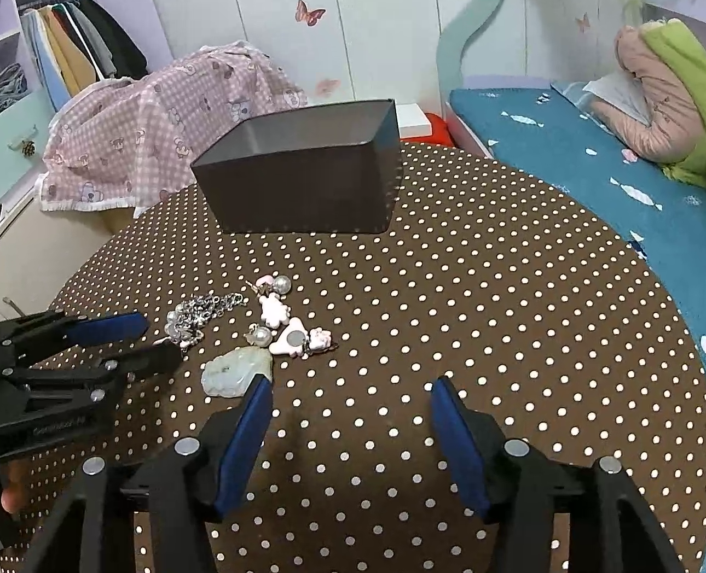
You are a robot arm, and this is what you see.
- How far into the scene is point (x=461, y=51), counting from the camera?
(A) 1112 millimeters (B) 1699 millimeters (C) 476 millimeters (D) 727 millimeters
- (A)
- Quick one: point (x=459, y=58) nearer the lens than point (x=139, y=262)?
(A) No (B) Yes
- (A)
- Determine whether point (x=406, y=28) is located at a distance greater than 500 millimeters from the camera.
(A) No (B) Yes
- (B)
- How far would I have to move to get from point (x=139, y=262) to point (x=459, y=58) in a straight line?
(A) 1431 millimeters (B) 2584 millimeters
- (A)
